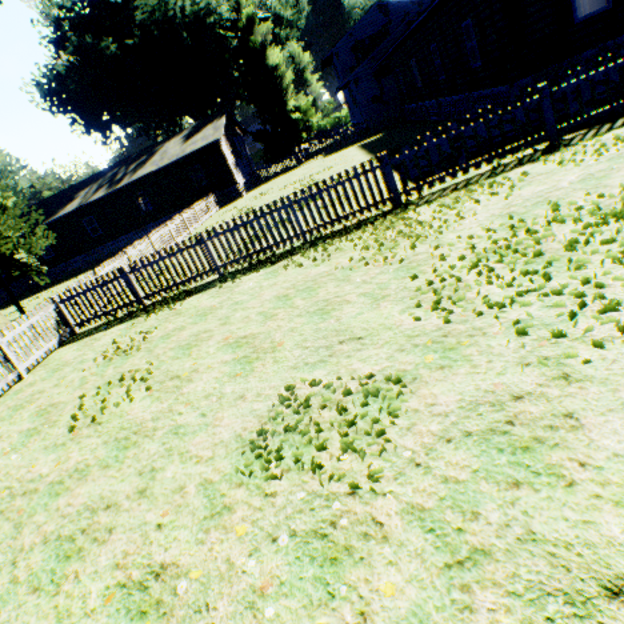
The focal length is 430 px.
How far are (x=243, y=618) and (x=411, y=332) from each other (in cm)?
332

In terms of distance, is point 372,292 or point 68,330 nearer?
point 372,292

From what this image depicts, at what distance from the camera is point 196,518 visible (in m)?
3.66

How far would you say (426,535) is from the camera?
281 centimetres

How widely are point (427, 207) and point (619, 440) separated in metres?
7.31

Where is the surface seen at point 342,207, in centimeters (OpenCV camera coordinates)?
(70, -264, 1079)

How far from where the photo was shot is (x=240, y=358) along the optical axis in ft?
20.5

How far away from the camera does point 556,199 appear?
7056 millimetres

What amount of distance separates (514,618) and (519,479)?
2.86ft

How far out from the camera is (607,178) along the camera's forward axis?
7036 mm

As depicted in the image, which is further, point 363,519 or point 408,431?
point 408,431

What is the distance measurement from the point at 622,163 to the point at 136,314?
1092 cm

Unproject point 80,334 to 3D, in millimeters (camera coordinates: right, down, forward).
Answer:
(-6901, 649, 12067)

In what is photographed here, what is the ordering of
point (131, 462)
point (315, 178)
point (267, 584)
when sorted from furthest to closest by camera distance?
point (315, 178) > point (131, 462) > point (267, 584)

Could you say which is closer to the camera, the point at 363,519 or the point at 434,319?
the point at 363,519

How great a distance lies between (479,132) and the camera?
10.1 m

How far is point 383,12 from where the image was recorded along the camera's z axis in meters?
41.5

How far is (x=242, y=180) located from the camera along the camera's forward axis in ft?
109

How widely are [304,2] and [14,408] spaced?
1959 inches

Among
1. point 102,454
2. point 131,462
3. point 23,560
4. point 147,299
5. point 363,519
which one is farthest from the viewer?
point 147,299

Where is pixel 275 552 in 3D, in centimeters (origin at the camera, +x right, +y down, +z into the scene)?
(-28, 172, 308)

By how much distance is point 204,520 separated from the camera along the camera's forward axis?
3598mm

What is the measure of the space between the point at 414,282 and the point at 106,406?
200 inches
